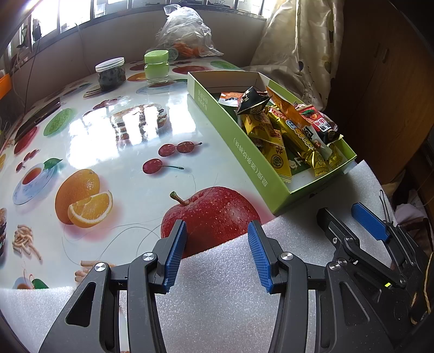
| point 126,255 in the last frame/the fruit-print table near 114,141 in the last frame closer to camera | Point 126,255 in the last frame. |
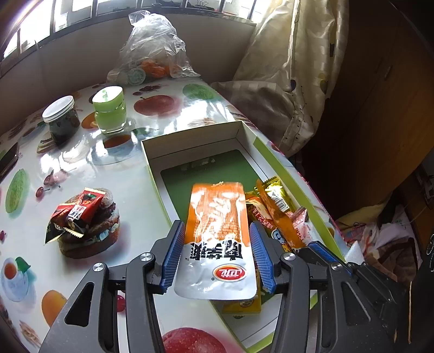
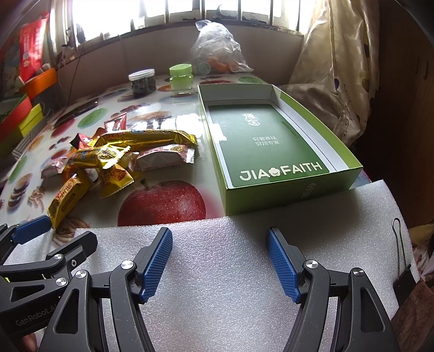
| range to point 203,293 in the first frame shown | 94 mm. |
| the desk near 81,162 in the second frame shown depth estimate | 184 mm. |
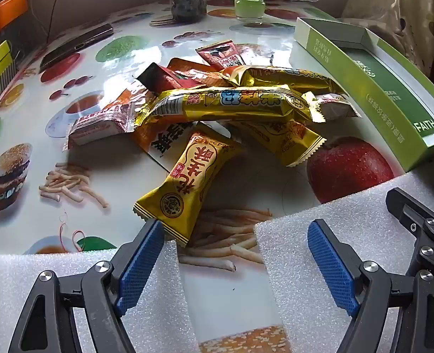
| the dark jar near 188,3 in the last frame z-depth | 290 mm. |
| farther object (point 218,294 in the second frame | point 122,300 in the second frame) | Point 122,300 in the second frame. |
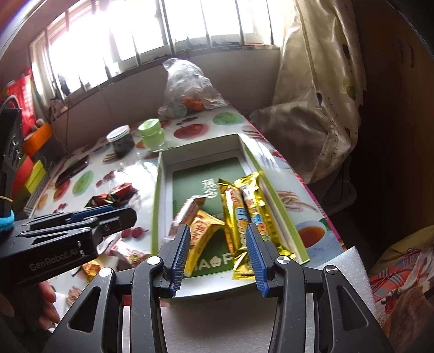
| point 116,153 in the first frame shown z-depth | 164 mm. |
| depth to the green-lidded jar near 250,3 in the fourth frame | 276 mm. |
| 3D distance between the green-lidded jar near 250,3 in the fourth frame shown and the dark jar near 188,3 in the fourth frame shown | 109 mm. |
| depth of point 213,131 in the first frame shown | 198 mm. |
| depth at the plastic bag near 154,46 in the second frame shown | 266 mm. |
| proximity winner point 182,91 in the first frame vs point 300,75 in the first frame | Point 182,91 in the first frame. |
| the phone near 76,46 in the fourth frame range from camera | 287 mm. |
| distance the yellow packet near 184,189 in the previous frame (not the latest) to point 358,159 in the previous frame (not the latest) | 136 mm. |
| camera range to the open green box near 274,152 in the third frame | 195 mm. |
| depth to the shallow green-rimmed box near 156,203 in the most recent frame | 210 mm. |
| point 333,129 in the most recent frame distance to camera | 444 mm. |
